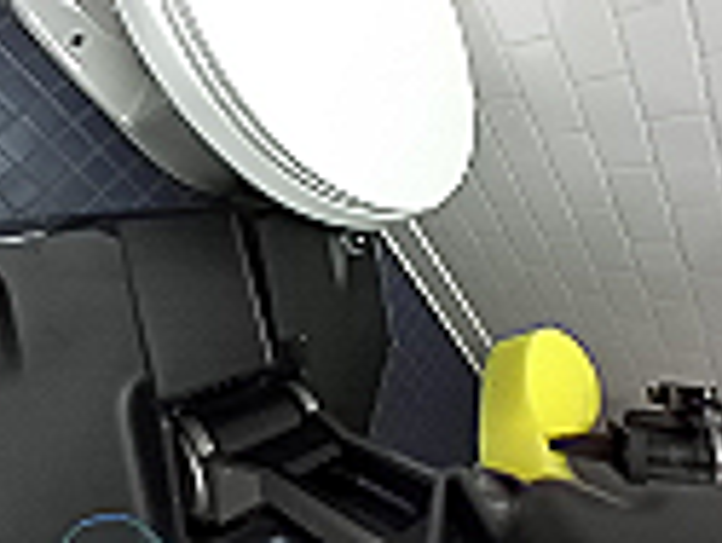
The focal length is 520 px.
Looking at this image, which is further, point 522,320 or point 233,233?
point 522,320

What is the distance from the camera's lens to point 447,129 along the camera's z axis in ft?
2.38

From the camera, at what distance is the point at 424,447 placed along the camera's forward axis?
147.3 centimetres

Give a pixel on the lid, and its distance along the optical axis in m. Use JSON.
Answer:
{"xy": [326, 101], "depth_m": 0.591}

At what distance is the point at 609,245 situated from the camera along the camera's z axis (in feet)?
3.04

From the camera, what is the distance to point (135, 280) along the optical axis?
0.68 meters

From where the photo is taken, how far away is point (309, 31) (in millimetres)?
573

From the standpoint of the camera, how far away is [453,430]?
1.56 meters

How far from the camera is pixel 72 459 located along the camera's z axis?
1.904 ft

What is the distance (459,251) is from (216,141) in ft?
2.47

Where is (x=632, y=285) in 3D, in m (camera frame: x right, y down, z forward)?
(0.514, 0.027, 0.968)

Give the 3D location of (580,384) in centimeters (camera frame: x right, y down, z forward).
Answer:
(24.2, 12.4, 56.1)

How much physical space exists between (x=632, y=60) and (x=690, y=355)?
648mm

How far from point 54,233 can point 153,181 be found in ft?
1.13

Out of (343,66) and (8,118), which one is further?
(8,118)

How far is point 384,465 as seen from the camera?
0.55 m

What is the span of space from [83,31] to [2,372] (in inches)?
22.59

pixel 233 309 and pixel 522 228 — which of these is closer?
pixel 233 309
